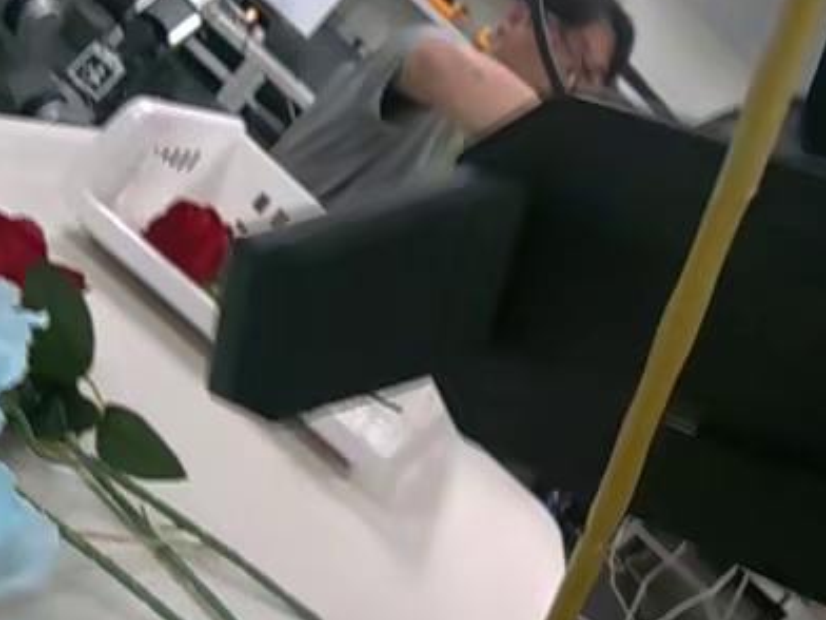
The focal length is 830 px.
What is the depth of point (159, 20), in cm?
189.8
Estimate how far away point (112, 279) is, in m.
0.658
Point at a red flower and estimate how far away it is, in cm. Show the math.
Location: (192, 241)
Edges: (172, 264), (216, 211)
Apparent size = √((216 - 172)² + (264 - 211)²) = 69 px
Physical size ≈ 5.8 cm
Distance from the camera = focal length · physical size / apparent size = 830 · 5.8 / 69 = 69.8 cm
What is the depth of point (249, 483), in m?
0.576
